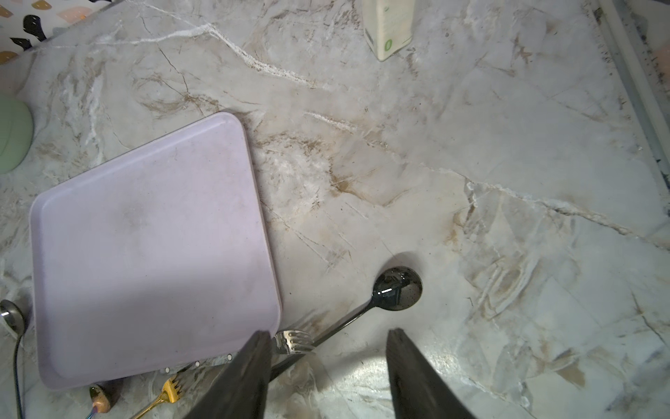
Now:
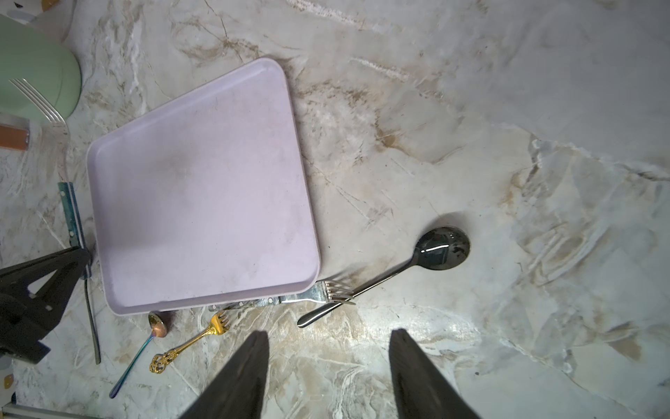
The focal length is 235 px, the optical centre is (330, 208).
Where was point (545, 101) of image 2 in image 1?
[472, 149]
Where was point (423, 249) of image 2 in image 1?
[379, 291]
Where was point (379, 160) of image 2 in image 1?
[334, 204]
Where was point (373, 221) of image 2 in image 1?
[333, 264]
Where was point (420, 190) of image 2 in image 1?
[374, 232]
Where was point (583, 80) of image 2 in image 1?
[501, 132]
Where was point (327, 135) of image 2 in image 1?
[285, 182]
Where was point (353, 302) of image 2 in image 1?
[316, 351]
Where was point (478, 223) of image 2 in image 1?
[429, 261]
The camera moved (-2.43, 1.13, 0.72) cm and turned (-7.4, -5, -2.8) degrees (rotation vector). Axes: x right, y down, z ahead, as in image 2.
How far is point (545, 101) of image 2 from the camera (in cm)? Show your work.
Match in image 1: (472, 149)
Lens distortion: small, but non-square pixels can throw off triangulation
Depth ≈ 21.2 cm
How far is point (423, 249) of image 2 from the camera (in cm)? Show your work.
Match in image 1: (379, 291)
Lens distortion: small
Without the rotation = (379, 291) rotated by (7.4, 5, 2.8) degrees = (395, 262)
Parallax in x = 395 − 423 = -28 px
Pixels from centre = 395 − 330 = 65 px
Depth = (focal length × move right − pixels from centre × move ahead) ÷ parallax = (235 × (-2.43) − 65 × 0.72) ÷ (-28) = (-571.05 − 46.8) ÷ (-28) = -617.85 ÷ (-28) = 22.1 cm
